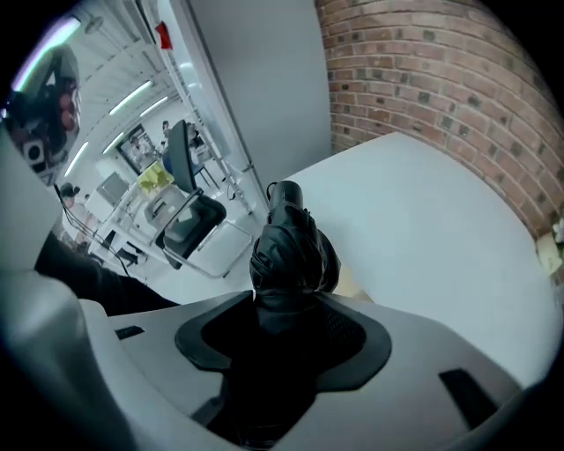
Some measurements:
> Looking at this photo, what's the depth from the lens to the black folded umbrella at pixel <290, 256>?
about 0.097 m
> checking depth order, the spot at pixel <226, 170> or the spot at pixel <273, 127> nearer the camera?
the spot at pixel <273, 127>
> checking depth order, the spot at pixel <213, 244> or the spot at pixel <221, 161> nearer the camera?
the spot at pixel <221, 161>
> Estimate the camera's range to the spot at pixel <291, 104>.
about 0.436 m
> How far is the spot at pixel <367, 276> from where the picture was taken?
about 0.154 m
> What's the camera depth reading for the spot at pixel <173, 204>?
about 0.608 m
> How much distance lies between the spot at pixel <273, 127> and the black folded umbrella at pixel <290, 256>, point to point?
about 0.569 m
